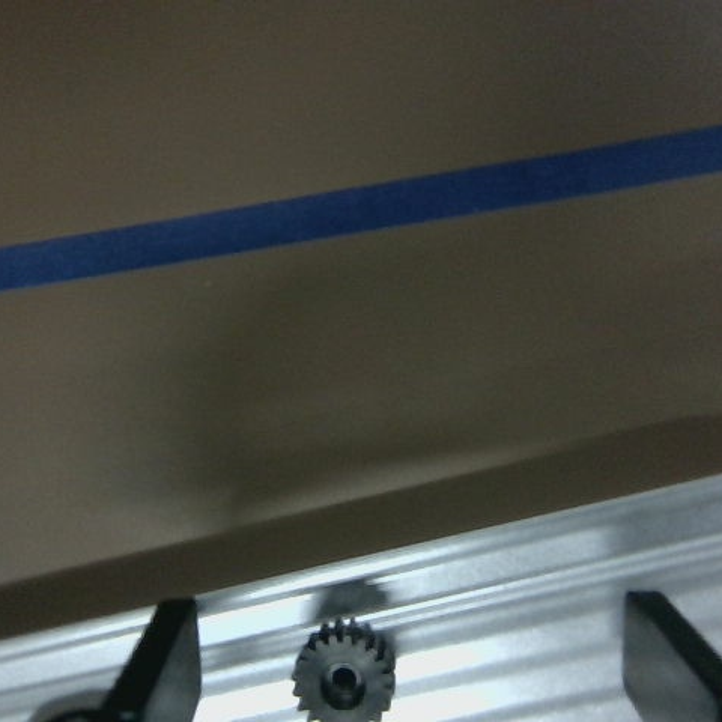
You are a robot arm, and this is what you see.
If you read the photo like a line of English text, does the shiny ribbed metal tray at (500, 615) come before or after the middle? after
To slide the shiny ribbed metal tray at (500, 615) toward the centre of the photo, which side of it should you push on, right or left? right
